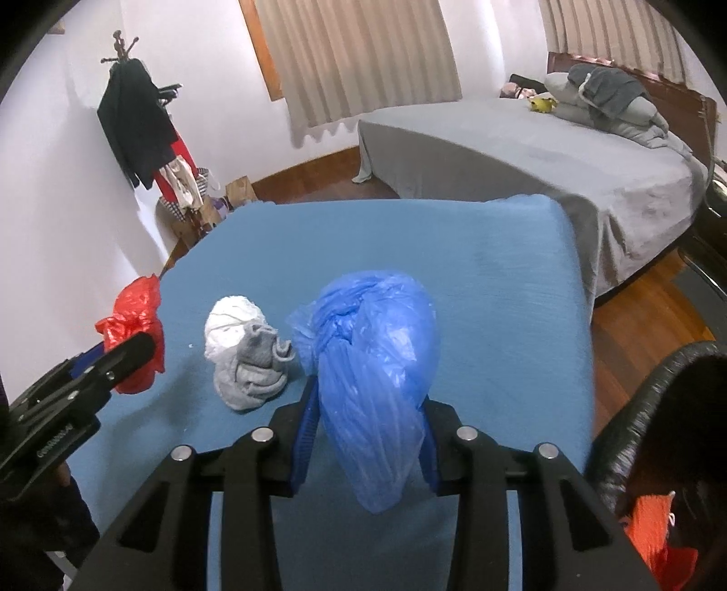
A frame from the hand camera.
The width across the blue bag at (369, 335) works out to 2 inches.
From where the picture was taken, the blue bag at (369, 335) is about 4 inches away.
